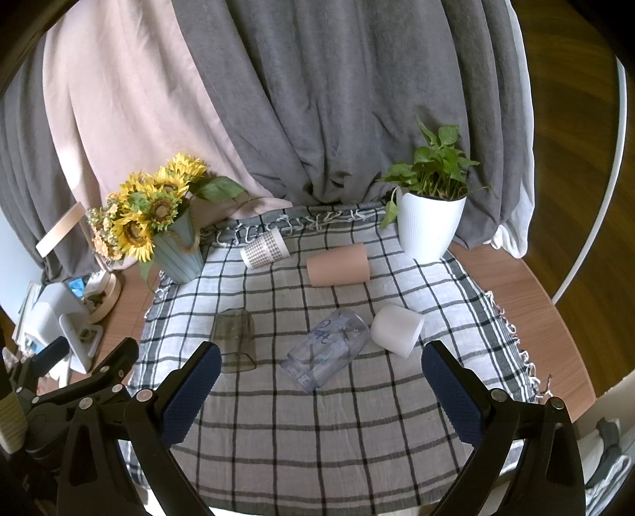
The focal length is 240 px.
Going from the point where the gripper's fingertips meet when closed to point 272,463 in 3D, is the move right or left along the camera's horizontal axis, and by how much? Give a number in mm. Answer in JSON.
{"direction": "left", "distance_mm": 65}

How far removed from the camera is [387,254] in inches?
20.08

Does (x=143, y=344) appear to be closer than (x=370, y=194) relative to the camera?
Yes

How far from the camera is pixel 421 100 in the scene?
36.1 cm

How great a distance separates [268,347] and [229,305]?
135 mm

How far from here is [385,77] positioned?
37.5 cm

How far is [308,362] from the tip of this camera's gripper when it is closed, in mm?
185

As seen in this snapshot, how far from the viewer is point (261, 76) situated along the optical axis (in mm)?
359

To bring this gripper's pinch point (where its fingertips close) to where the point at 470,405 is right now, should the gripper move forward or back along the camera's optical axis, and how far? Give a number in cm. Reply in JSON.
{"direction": "back", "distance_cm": 6.8}

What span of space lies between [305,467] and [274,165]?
564 millimetres

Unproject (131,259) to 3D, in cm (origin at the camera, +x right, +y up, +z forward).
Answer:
(-60.6, 4.1, 60.9)

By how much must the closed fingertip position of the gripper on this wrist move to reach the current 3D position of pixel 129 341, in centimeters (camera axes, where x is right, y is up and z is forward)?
(-13.8, -1.3, 0.1)

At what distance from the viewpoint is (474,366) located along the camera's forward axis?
11.99 inches

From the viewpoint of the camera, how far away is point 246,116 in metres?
0.40

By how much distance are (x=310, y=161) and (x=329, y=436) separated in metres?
0.52

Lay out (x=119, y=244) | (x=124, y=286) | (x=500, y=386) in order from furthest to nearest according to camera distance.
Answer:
(x=124, y=286) > (x=119, y=244) > (x=500, y=386)

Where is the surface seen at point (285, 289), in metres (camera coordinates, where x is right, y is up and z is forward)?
(-0.069, -0.033, 0.470)

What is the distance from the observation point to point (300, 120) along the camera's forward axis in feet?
1.42

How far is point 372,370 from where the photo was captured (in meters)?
0.34

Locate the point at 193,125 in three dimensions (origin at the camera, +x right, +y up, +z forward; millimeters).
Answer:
(-278, 322, 409)

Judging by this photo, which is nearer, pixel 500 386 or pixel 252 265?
pixel 500 386

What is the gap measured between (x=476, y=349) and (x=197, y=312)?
518mm

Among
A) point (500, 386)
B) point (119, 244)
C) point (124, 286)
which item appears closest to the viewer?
point (500, 386)

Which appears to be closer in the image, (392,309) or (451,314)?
(392,309)

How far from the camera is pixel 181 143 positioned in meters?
0.42

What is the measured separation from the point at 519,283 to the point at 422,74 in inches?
18.65

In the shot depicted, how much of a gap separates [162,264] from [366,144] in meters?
0.50
